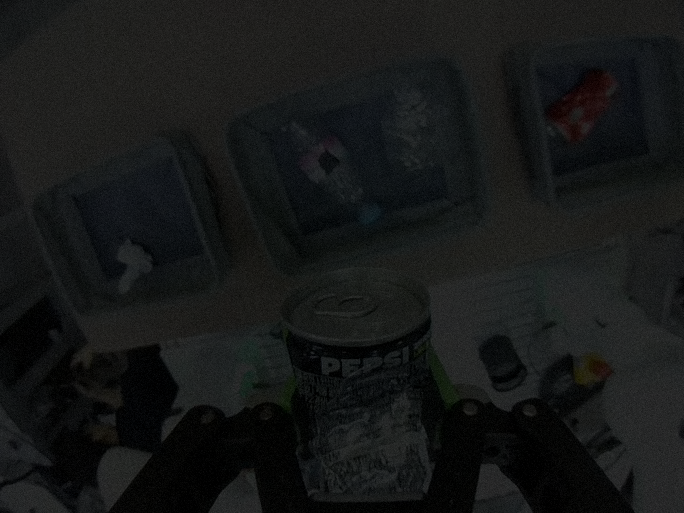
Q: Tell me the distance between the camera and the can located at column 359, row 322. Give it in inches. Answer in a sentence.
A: From the viewpoint of this photo, the can located at column 359, row 322 is 4.7 inches away.
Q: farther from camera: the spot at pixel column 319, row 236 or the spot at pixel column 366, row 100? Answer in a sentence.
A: Comparing the spot at pixel column 319, row 236 with the spot at pixel column 366, row 100, the object at greater depth is the spot at pixel column 319, row 236.
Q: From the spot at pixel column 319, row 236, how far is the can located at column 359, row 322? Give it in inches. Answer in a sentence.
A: Measured in 3D, the distance from the spot at pixel column 319, row 236 to the can located at column 359, row 322 is 16.8 inches.
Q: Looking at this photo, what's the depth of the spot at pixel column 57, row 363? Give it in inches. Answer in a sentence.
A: The camera is separated from the spot at pixel column 57, row 363 by 56.9 inches.
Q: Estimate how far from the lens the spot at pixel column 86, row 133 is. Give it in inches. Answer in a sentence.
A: As far as I can tell, the spot at pixel column 86, row 133 is 19.0 inches from the camera.
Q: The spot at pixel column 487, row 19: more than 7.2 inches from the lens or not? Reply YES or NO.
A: YES
